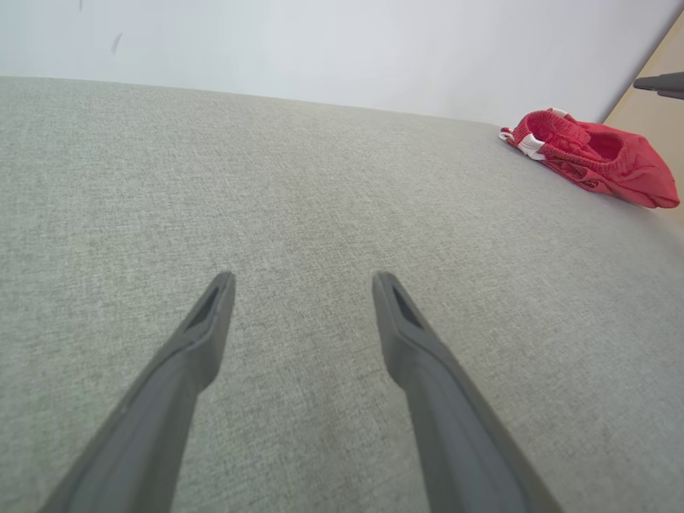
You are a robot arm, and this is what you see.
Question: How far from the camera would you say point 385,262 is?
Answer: Roughly 6.9 inches

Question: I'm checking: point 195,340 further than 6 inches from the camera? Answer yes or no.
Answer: No

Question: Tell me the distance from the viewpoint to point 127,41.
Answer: Roughly 14.0 inches

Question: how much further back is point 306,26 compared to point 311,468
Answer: Roughly 14.1 inches

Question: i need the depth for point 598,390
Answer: Roughly 6.7 inches

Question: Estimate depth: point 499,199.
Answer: Roughly 11.4 inches

